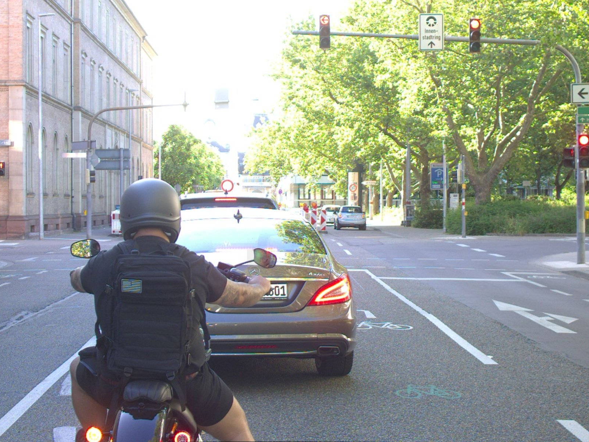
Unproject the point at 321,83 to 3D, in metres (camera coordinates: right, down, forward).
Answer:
(1.64, -8.25, 76.33)

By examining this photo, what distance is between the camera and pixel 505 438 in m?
8.23

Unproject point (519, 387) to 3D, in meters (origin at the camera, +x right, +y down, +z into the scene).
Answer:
(1.85, 1.36, 10.40)

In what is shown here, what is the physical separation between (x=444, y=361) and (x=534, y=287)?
37.8ft

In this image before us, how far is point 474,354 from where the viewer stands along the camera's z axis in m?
12.6

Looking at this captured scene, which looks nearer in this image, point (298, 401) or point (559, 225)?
point (298, 401)

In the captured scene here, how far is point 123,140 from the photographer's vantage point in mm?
73692

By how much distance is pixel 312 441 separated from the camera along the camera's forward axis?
26.6 feet

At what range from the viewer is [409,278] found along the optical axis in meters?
25.1

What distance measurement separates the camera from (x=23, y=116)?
158 feet

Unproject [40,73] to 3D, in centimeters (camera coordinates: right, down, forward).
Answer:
(-1022, -591, 5050)

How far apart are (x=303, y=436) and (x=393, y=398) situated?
1.77m

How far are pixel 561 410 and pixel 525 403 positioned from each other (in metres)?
0.36

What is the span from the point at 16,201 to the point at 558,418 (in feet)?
136

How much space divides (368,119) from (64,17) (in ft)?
76.5

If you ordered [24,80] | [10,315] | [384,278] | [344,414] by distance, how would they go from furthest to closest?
[24,80], [384,278], [10,315], [344,414]

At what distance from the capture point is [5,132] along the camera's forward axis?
158 ft

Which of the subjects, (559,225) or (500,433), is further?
(559,225)

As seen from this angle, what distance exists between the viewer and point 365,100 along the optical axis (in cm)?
7220

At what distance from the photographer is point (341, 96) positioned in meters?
76.9

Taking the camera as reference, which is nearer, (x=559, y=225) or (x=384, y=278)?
(x=384, y=278)

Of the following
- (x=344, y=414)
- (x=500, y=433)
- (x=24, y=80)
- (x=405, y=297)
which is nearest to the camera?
(x=500, y=433)

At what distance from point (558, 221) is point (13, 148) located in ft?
73.3
